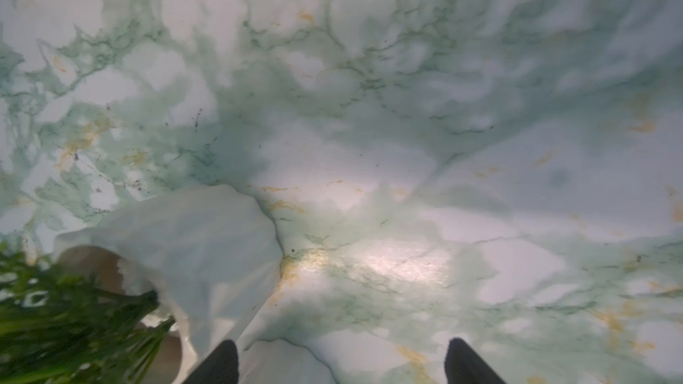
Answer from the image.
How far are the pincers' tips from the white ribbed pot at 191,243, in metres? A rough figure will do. 0.08 m
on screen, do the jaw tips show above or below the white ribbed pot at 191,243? below
